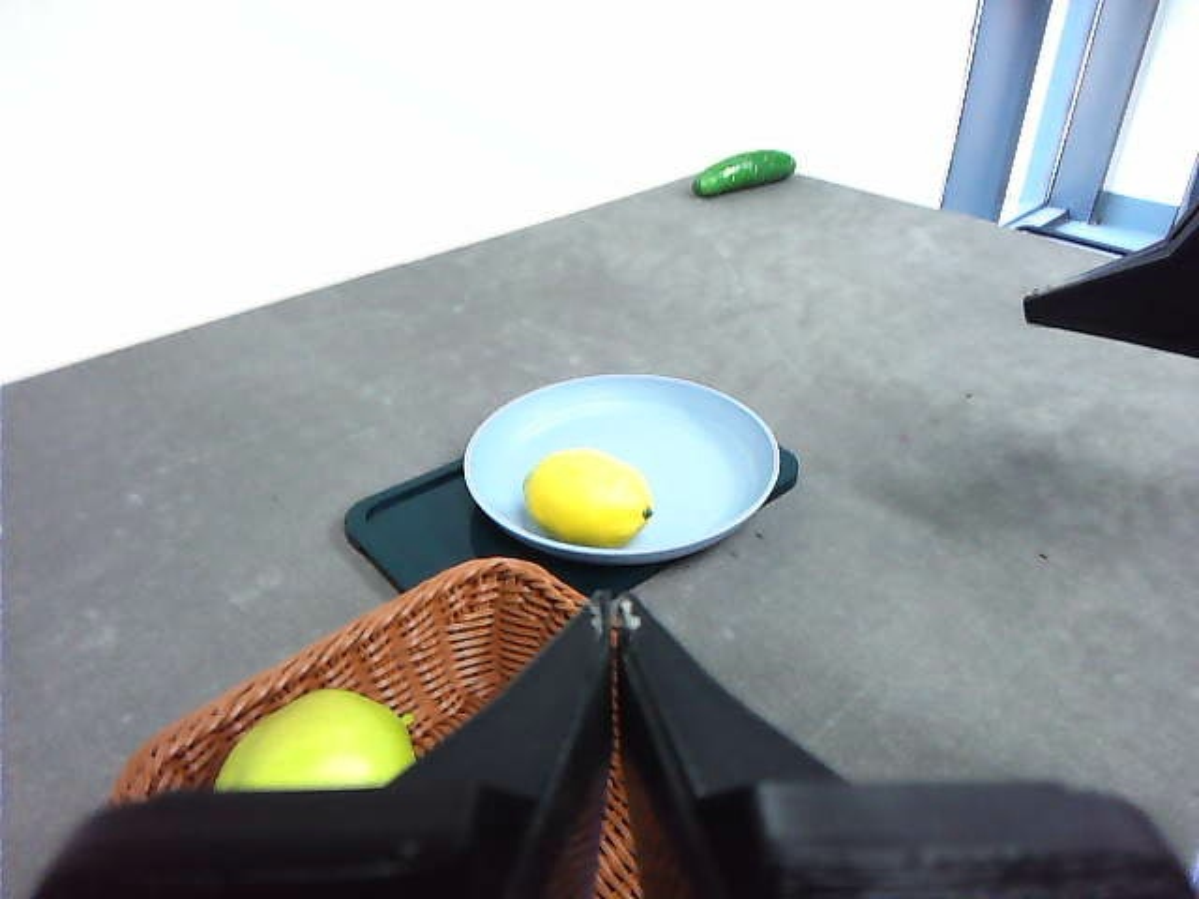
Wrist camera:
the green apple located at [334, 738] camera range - 30.6 cm
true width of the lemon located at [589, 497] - 7.4 cm
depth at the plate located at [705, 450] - 59.6 cm
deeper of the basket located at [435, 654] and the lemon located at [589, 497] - the lemon
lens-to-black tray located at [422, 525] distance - 53.1 cm
